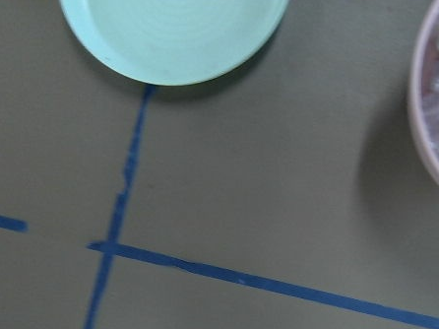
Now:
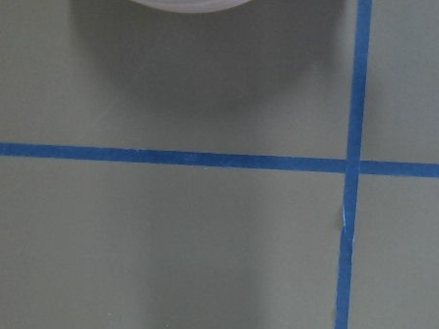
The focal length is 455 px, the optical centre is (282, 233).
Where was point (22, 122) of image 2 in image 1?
[290, 263]
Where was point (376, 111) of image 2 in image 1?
out of view
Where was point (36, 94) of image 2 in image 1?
[309, 240]
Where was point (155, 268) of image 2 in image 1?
out of view
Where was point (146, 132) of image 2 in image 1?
[404, 294]
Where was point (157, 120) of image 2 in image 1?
[417, 285]
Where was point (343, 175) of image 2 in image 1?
out of view
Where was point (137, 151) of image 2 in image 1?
[393, 309]
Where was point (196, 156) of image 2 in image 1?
out of view
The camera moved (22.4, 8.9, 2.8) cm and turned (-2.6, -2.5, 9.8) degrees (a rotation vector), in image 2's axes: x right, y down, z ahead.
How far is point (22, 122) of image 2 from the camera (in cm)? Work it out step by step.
In image 1: (290, 263)
Lens distortion: small
Without the rotation = (290, 263) rotated by (2.6, 2.5, -9.8) degrees = (313, 239)
Shift in x = 313 - 22 = 291 px
Pixels from centre = 313 - 282 = 31 px
Depth = (focal length * move right - pixels from centre * move ahead) / shift = (455 * 22.4 - 31 * 2.8) / 291 = (10192 - 86.8) / 291 = 10105.2 / 291 = 34.7 cm
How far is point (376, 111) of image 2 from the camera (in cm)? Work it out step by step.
In image 1: out of view, so can't triangulate
Estimated depth: about 32.9 cm
